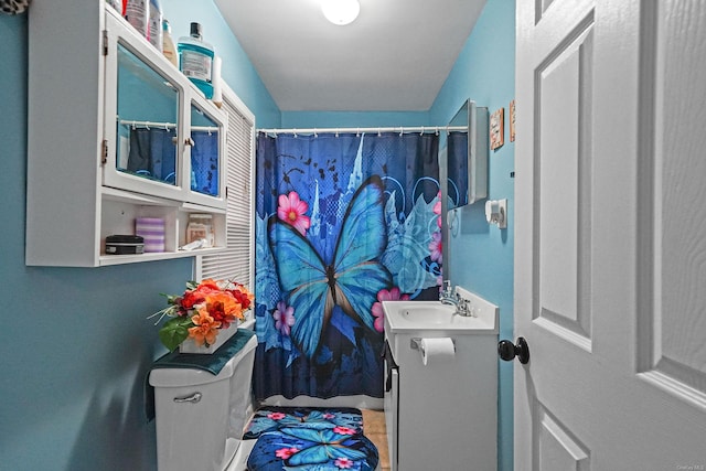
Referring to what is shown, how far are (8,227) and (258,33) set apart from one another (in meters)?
1.90

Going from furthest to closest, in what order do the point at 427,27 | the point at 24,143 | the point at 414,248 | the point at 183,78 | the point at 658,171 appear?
the point at 414,248 > the point at 427,27 > the point at 183,78 > the point at 24,143 > the point at 658,171

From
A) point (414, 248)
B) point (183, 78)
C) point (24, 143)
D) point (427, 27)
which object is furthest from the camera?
point (414, 248)

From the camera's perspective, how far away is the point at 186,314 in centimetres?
143

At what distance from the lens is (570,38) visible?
0.79 meters

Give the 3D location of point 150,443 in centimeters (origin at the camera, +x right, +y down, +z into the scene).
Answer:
(-80, 82, 155)

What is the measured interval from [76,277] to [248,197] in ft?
5.57

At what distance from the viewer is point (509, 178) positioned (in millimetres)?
1795

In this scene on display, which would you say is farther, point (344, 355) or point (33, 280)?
point (344, 355)

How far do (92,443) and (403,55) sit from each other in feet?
8.58

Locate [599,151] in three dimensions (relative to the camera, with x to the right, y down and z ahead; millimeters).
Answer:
(430, -146, 687)

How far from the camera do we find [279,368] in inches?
110

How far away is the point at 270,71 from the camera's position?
290cm

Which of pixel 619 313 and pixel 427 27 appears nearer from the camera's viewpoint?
pixel 619 313

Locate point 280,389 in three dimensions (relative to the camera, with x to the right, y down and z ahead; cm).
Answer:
(-51, 110, 280)

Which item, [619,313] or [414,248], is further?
[414,248]

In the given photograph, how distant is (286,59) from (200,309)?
77.9 inches

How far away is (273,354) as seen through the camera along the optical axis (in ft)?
9.12

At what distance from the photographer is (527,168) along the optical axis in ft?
3.27

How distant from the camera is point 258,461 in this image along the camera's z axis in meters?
1.88

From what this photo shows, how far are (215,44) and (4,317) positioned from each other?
1.67 metres

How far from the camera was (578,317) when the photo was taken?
77 centimetres

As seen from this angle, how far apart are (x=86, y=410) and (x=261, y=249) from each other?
166 cm
